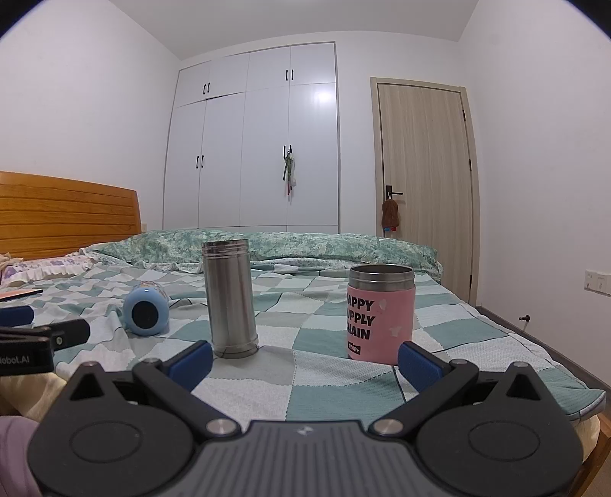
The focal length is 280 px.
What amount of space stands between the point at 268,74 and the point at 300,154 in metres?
0.930

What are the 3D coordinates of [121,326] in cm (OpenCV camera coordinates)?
(-28.9, 7.9, 37.2)

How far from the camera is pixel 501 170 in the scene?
166.4 centimetres

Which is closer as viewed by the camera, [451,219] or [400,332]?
[400,332]

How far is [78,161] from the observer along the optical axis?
138.8 centimetres

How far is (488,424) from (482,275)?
2.532 m

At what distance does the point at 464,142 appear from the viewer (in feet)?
6.559

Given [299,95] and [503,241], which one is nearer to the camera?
[503,241]

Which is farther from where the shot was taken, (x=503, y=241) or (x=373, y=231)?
(x=373, y=231)

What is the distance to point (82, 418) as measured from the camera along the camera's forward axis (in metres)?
0.045

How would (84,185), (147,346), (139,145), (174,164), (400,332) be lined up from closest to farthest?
(400,332)
(147,346)
(84,185)
(139,145)
(174,164)

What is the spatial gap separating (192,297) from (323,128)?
2054 millimetres

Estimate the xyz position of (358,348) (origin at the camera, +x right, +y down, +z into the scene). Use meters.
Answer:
(0.059, 0.082, 0.312)

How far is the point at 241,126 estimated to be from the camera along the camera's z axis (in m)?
2.282

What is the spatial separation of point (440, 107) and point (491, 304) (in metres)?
1.747

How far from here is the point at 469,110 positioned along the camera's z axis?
1.940 m

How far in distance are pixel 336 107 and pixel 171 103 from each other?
68.23 inches

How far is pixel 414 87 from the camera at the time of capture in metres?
2.001

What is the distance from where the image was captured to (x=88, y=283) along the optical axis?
79.0cm

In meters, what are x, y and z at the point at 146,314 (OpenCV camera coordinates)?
(-0.248, 0.060, 0.389)

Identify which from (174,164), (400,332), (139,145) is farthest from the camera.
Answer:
(174,164)

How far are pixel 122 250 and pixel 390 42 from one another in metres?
2.857

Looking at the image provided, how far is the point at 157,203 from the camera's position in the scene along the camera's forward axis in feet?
7.884
